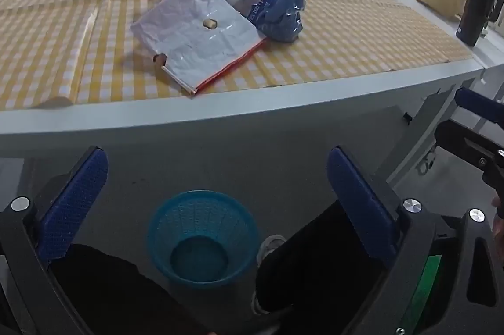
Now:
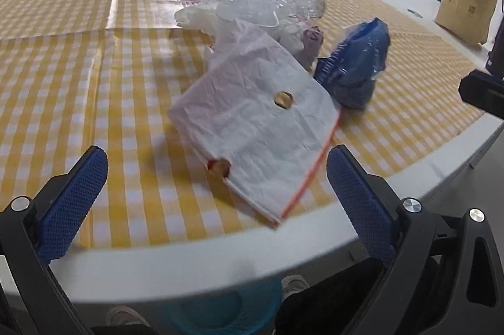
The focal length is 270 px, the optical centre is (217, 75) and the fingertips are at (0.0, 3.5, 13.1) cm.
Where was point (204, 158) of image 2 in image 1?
[151, 54]
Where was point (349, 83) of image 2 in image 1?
[272, 20]
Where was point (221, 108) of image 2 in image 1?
[165, 26]
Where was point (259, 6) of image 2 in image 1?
out of view
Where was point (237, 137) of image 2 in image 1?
[174, 43]
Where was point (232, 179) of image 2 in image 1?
[167, 66]
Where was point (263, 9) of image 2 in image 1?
out of view
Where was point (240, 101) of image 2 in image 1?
[178, 22]
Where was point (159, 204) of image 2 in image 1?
[121, 82]
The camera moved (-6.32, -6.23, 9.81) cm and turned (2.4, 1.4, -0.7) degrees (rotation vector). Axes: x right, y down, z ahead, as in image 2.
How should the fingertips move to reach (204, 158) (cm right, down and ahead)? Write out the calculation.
Same point in image 1: (151, 54)
Lens distortion: small
With the camera's turn undone = (151, 54) rotated by (-2.4, -1.4, 0.7) degrees = (144, 64)
Parallax in y = 64 − 158 = -94 px
Pixels from centre = 64 − 75 = -11 px
Depth = (focal length × move down − pixels from centre × move ahead) ÷ parallax = (270 × (-6.23) − (-11) × 9.81) ÷ (-94) = (-1682.1 − (-107.91)) ÷ (-94) = -1574.19 ÷ (-94) = 16.7 cm
Right of the camera ≈ -0.8 cm
Down from the camera ≈ 5.3 cm
Offset = (right, down, depth) − fingertips = (-0.8, 5.3, 16.7) − (0.0, 3.5, 13.1) = (-0.8, 1.8, 3.6) cm
If I closed now, would that point be between the fingertips? no
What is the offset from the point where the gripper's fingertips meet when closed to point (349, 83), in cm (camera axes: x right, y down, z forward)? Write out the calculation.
Same point in image 1: (272, 20)
Lens distortion: too large to triangulate
Estimated depth ≈ 23.0 cm
Right of the camera ≈ 12.4 cm
Down from the camera ≈ 0.8 cm
Offset = (right, down, depth) − fingertips = (12.4, 0.8, 23.0) − (0.0, 3.5, 13.1) = (12.4, -2.7, 9.9) cm
If I closed now, would that point be between the fingertips? no
